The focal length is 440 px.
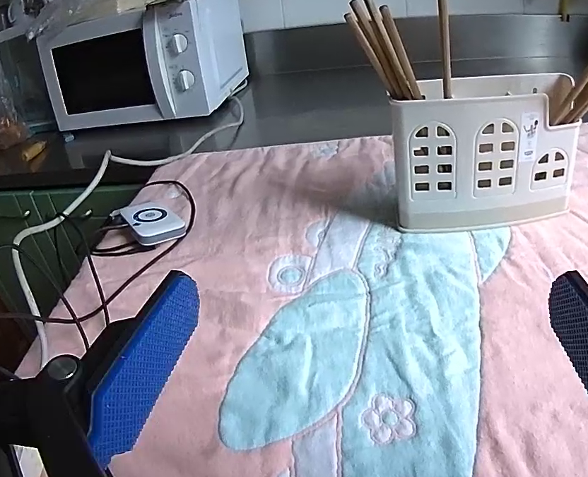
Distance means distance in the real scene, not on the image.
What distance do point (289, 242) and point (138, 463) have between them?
274 millimetres

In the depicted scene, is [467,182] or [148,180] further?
[148,180]

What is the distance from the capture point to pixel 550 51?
96.5cm

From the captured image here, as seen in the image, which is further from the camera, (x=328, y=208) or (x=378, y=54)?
(x=328, y=208)

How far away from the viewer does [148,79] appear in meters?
0.835

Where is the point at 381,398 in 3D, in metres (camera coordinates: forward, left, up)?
(0.294, -0.058, -0.116)

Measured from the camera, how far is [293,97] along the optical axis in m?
0.920

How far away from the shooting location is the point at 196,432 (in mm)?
291

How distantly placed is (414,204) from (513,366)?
0.647ft

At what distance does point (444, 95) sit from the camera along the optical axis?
0.403 metres

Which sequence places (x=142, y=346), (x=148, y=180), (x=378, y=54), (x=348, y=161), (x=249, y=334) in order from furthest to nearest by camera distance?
1. (x=148, y=180)
2. (x=348, y=161)
3. (x=249, y=334)
4. (x=378, y=54)
5. (x=142, y=346)

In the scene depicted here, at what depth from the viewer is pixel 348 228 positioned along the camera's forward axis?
0.467 metres

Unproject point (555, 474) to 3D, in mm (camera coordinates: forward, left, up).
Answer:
(208, -149, -159)

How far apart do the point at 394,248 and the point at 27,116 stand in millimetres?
1081

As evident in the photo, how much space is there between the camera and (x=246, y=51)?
1.112 meters

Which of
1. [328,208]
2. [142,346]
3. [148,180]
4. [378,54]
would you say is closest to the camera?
[142,346]

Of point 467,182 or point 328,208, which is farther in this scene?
point 328,208

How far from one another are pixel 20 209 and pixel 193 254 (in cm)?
66.8

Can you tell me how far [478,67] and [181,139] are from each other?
28.79 inches

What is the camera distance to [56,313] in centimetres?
41.3

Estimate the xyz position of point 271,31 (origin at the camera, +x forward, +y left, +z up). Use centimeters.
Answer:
(107.6, 7.6, 54.8)

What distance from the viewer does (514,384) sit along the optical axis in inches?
10.71

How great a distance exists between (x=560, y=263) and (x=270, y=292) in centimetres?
27.1
